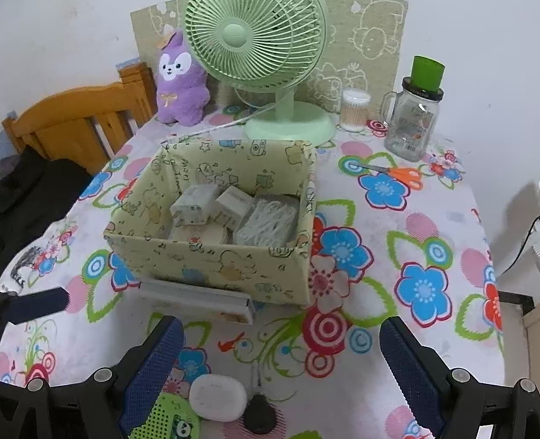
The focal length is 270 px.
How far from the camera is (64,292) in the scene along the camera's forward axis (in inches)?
5.89

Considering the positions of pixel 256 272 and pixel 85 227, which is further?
pixel 85 227

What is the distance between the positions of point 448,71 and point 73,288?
2.490ft

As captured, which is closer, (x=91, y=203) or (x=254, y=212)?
(x=254, y=212)

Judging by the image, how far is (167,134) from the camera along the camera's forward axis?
53.0 cm

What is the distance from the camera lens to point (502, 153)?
45.9 cm

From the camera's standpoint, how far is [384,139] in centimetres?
47.6

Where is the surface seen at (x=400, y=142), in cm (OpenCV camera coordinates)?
(22.4, -13.8, 41.2)

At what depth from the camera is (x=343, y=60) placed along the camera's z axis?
459mm

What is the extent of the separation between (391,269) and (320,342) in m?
0.125

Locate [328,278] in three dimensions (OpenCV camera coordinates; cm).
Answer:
(6.6, 6.6, 29.0)

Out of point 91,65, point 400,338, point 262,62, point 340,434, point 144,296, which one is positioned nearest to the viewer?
point 400,338

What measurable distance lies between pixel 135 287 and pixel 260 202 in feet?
0.623

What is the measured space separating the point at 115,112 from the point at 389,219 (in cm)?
73.9

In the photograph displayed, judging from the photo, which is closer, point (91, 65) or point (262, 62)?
point (262, 62)

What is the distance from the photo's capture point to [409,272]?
287 mm

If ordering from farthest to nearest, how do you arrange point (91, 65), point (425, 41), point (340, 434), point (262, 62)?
point (91, 65) → point (425, 41) → point (262, 62) → point (340, 434)

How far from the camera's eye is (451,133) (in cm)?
49.1

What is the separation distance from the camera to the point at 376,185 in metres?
0.389

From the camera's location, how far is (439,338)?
9.00 inches

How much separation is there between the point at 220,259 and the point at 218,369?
11.7 cm

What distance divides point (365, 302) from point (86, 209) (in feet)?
1.536

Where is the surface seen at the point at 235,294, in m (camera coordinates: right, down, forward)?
(-0.032, 0.069, 0.239)
